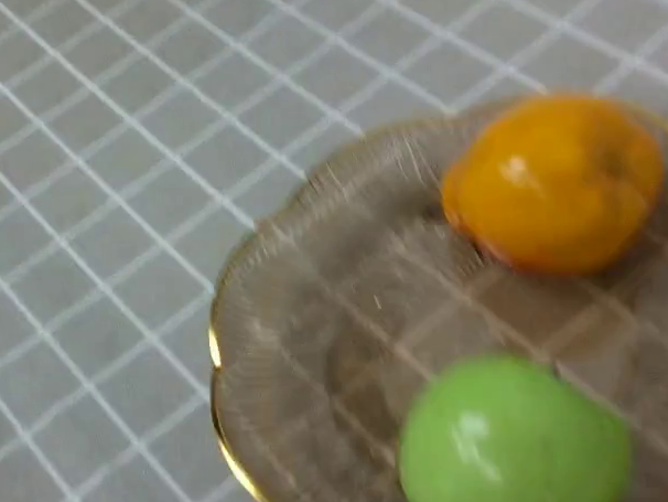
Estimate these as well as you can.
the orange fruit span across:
8 cm
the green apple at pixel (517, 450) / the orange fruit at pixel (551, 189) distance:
12 cm
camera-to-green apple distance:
33 cm
